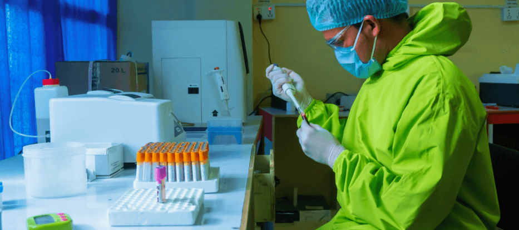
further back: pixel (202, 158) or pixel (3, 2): Pixel (3, 2)
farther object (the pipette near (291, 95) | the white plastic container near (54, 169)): The pipette
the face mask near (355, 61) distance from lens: 5ft
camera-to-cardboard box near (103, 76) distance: 7ft
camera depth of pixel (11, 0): 6ft
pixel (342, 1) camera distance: 5ft
